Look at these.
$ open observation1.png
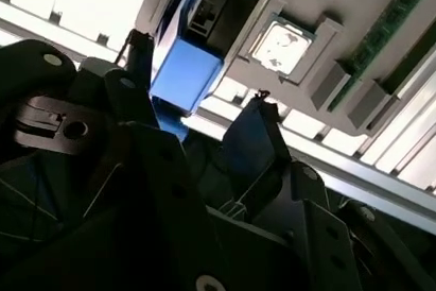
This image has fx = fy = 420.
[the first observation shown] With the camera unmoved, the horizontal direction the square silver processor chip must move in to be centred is left.
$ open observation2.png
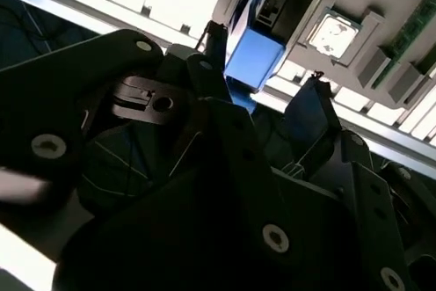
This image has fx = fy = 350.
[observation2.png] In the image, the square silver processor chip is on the right.
